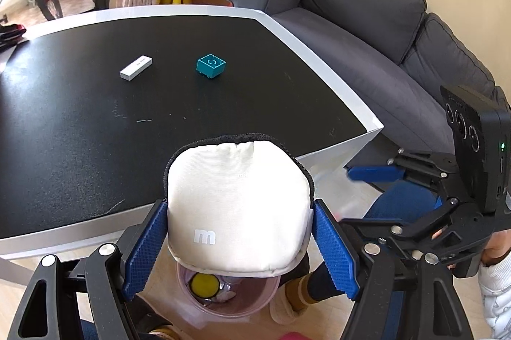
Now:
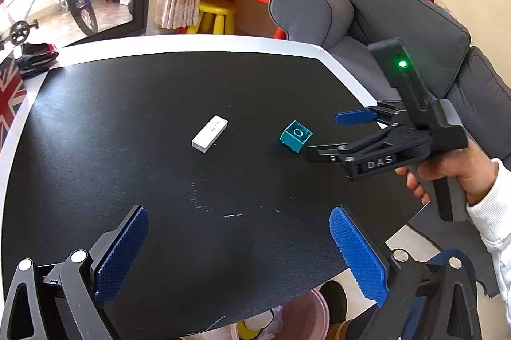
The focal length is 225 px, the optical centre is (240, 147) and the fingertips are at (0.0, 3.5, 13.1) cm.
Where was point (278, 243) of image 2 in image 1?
[181, 140]
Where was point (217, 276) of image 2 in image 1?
[122, 166]
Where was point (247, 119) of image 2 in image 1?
[172, 58]
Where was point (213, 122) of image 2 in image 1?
[139, 59]
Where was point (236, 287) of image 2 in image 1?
[137, 176]
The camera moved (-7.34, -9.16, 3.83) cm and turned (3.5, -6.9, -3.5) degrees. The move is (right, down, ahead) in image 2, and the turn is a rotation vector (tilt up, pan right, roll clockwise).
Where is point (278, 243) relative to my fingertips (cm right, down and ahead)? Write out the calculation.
Match in image 1: (181, 140)
Lens distortion: too large to triangulate
Estimated depth ≈ 21.2 cm
Right of the camera ≈ 3.9 cm
Down from the camera ≈ 9.8 cm
Offset = (right, down, depth) - fingertips = (3.9, 9.8, 21.2) - (0.0, 3.5, 13.1) = (3.9, 6.3, 8.1) cm
If I closed now, would that point be between the fingertips? no
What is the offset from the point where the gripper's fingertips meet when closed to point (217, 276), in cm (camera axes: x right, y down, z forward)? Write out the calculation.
Match in image 1: (122, 166)
Lens distortion: too large to triangulate
Estimated depth ≈ 17.9 cm
Right of the camera ≈ -2.0 cm
Down from the camera ≈ 11.7 cm
Offset = (right, down, depth) - fingertips = (-2.0, 11.7, 17.9) - (0.0, 3.5, 13.1) = (-2.0, 8.2, 4.8) cm
If I closed now, would that point be between the fingertips? no
